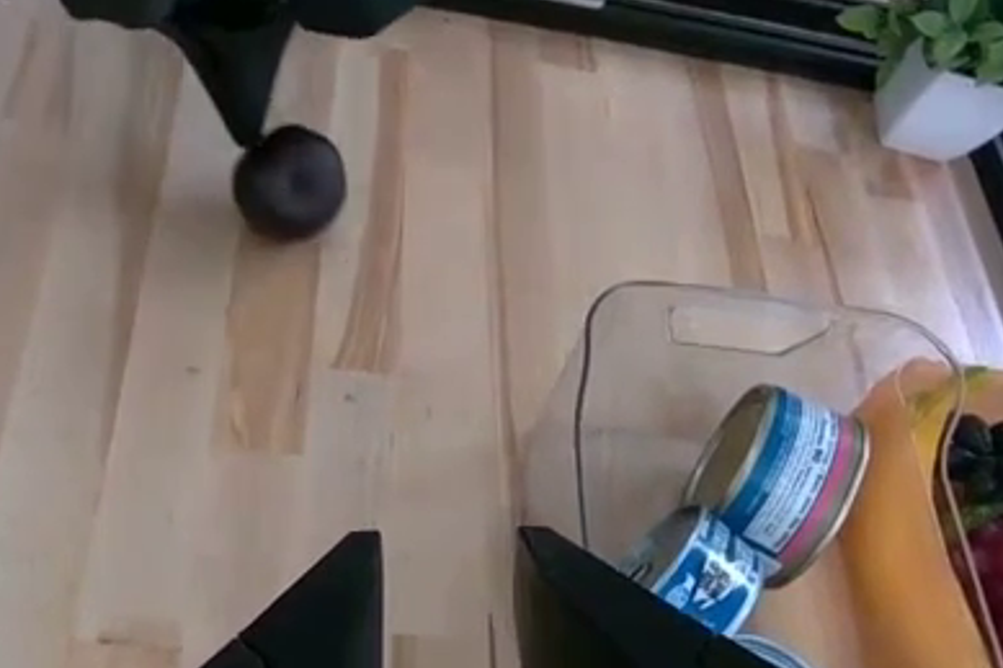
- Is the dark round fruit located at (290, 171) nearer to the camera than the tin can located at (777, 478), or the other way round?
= tin can
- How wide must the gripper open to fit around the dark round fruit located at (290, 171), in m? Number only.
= 0.055
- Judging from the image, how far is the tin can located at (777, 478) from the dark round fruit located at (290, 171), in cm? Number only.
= 26.2
